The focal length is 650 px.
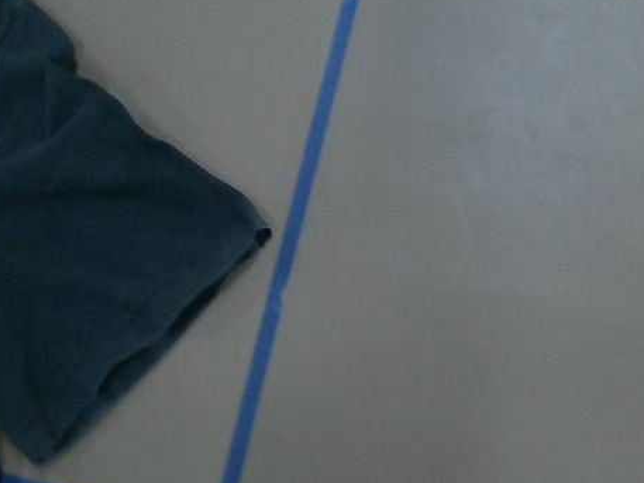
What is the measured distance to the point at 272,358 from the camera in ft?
1.185

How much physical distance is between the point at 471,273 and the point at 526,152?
0.251ft

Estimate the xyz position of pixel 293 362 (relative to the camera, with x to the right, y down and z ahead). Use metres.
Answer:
(-0.015, 0.067, 0.358)

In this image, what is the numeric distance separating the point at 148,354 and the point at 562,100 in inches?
10.87

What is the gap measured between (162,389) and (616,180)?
27.7cm

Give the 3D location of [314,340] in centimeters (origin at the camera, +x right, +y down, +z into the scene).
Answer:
(-0.4, 5.5, 35.9)

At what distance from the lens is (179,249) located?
1.261 ft

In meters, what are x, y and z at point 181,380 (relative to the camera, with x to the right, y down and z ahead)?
(-0.079, 0.078, 0.368)

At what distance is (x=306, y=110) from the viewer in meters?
0.394

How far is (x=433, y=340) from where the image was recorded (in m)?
0.348

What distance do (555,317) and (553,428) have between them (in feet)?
0.191

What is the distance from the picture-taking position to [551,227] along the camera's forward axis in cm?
35.1

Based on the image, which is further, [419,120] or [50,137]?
[50,137]

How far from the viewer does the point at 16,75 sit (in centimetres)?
43.0

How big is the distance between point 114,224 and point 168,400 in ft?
0.360

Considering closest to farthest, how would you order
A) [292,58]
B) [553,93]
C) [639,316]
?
[639,316] < [553,93] < [292,58]

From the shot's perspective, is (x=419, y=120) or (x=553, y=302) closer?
(x=553, y=302)

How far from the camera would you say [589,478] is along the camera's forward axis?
1.041 feet

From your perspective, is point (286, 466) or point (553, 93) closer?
point (286, 466)

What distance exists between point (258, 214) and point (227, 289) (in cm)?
4.6

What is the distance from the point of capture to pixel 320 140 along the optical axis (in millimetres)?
387

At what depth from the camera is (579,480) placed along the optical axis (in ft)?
1.043

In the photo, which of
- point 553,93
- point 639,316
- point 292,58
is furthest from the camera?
point 292,58
